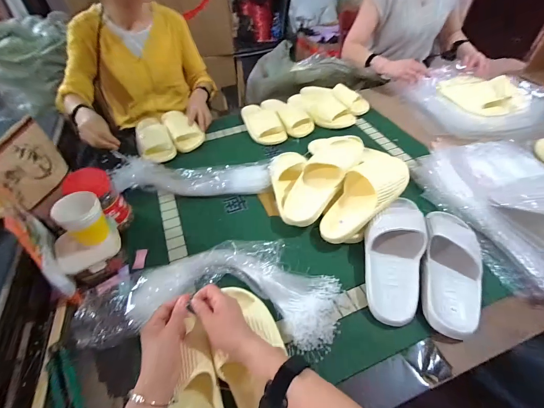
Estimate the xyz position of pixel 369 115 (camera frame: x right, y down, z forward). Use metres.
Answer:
(0.337, -0.304, 0.932)

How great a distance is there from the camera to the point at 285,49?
1147 millimetres

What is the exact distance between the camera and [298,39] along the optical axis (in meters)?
2.223

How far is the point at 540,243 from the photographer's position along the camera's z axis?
51.8 cm

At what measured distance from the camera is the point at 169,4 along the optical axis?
1.596 metres

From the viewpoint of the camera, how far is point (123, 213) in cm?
62.2

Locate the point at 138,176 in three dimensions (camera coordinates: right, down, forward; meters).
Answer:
(-0.363, -0.075, 0.733)

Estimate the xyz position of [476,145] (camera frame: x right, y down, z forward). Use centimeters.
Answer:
(58.2, -16.7, 77.1)

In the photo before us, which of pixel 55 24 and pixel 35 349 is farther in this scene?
pixel 55 24

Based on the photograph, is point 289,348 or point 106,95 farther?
point 106,95

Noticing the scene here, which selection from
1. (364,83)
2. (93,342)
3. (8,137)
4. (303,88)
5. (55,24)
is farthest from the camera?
(55,24)

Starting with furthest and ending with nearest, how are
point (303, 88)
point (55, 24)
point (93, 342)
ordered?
point (55, 24), point (303, 88), point (93, 342)

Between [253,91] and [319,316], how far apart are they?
0.902 metres

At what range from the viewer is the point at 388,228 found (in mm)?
521

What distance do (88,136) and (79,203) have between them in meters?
0.297

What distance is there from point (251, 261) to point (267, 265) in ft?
0.118

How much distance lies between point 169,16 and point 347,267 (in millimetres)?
1042

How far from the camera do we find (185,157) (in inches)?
33.23

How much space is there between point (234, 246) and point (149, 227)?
228 mm

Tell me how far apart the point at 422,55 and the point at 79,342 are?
152.1 cm

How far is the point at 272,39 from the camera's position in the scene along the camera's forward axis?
7.553 feet

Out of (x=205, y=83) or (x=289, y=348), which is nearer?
(x=289, y=348)

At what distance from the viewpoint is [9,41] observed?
163.2cm
